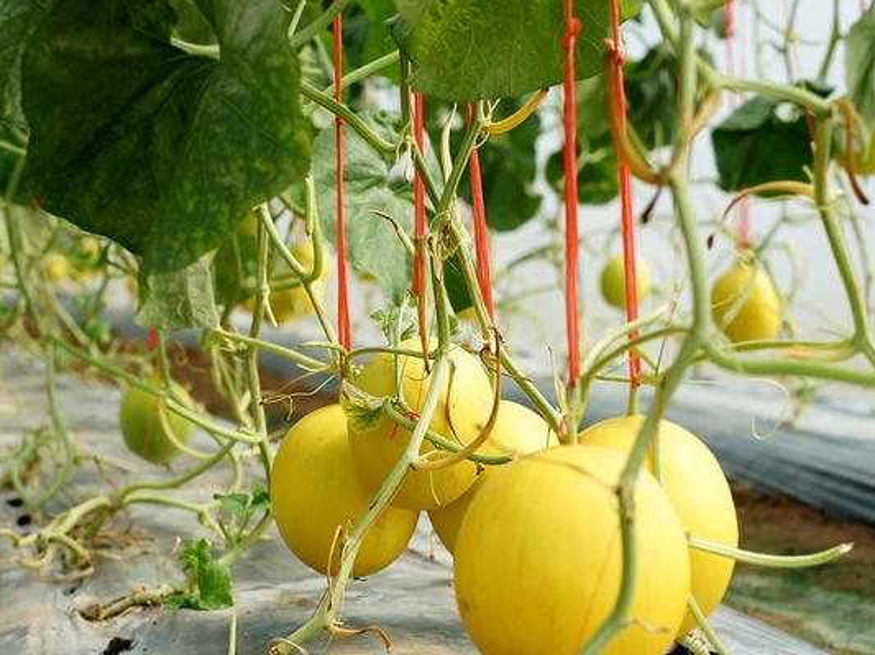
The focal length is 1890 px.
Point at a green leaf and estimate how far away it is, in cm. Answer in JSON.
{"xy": [368, 204], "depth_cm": 193.2}
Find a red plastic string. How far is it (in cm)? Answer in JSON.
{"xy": [342, 248], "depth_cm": 178.5}
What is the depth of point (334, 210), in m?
1.961
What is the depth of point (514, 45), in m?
1.619
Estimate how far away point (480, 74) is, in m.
1.622
